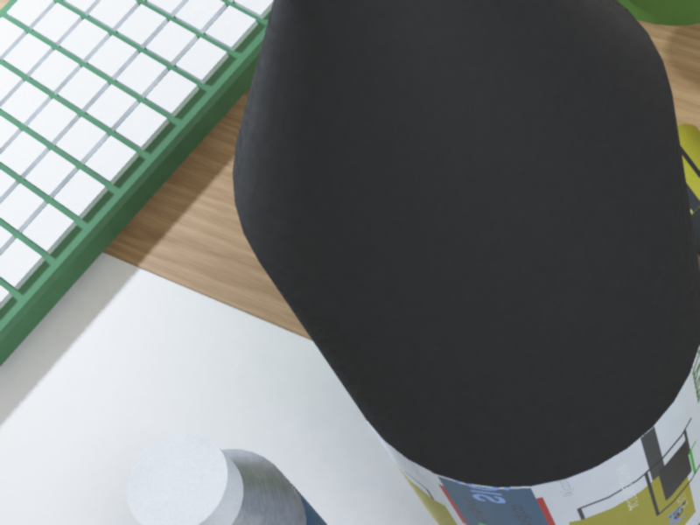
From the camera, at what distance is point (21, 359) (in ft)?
1.891

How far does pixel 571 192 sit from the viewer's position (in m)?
0.252

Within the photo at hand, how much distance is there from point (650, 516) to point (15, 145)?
1.140ft

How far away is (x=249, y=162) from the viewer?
10.80 inches

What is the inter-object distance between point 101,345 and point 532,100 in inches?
13.96

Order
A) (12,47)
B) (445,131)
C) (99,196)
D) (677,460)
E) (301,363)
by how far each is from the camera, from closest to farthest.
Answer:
(445,131) < (677,460) < (301,363) < (99,196) < (12,47)

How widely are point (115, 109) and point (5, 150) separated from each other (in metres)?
0.050

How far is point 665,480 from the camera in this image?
1.151 feet

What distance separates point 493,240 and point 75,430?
13.21 inches

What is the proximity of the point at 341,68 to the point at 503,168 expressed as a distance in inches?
1.29

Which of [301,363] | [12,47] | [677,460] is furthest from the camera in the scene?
[12,47]

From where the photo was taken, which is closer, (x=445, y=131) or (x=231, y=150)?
(x=445, y=131)

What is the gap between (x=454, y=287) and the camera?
255 millimetres

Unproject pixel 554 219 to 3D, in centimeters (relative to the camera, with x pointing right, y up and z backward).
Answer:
(3.6, 0.8, -25.2)

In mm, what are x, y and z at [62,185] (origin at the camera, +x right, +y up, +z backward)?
(-118, 31, -594)

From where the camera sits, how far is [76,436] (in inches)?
21.71

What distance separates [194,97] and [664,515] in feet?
0.994

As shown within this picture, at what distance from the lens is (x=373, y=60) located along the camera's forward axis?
23.4cm

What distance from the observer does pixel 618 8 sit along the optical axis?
0.912 feet

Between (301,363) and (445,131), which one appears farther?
(301,363)

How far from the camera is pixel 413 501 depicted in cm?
50.0

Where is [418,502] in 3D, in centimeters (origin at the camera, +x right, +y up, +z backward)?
(2.4, -8.3, -49.9)

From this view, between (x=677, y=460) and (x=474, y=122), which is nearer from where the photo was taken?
(x=474, y=122)
